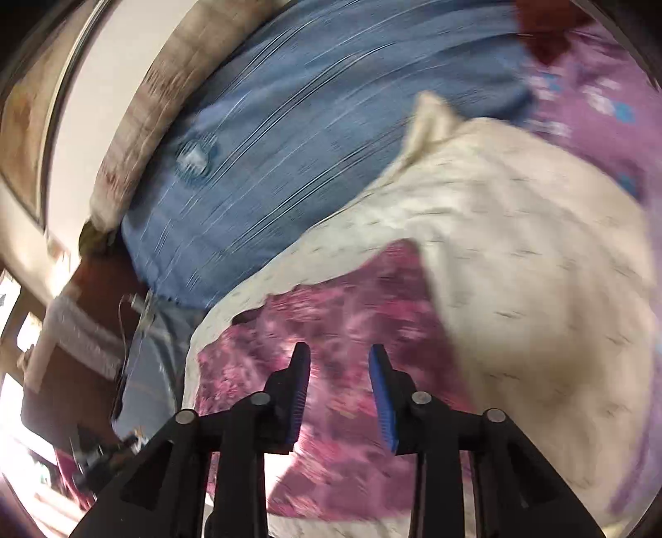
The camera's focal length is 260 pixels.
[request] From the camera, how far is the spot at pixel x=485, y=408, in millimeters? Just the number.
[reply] 144
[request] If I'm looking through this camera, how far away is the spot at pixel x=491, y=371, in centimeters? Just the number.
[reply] 15
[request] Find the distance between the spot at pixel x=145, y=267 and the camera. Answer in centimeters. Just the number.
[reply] 67
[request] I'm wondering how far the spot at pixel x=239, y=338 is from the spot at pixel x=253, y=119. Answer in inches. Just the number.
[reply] 15
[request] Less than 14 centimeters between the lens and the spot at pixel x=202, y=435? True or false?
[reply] true
